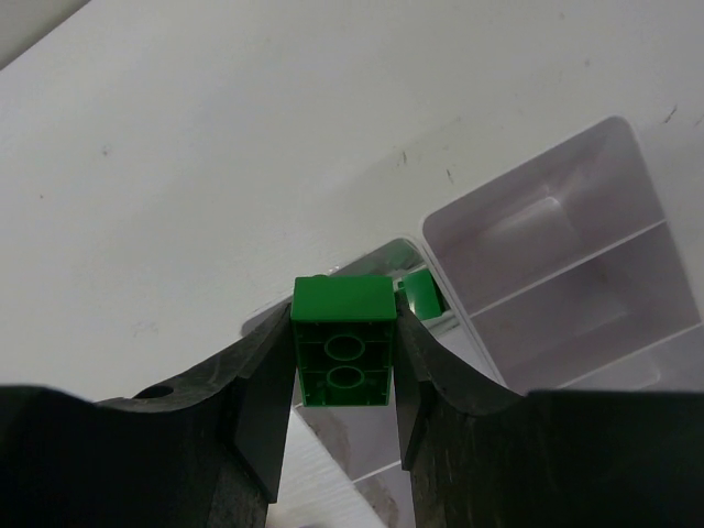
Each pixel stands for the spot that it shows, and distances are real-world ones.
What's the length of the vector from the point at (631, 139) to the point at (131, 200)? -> 378 millimetres
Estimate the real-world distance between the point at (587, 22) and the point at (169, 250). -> 368 millimetres
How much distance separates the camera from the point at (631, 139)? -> 173 millimetres
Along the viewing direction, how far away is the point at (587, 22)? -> 302 millimetres
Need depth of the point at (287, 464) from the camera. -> 331 millimetres
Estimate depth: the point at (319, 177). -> 342 millimetres
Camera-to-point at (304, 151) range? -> 346 millimetres
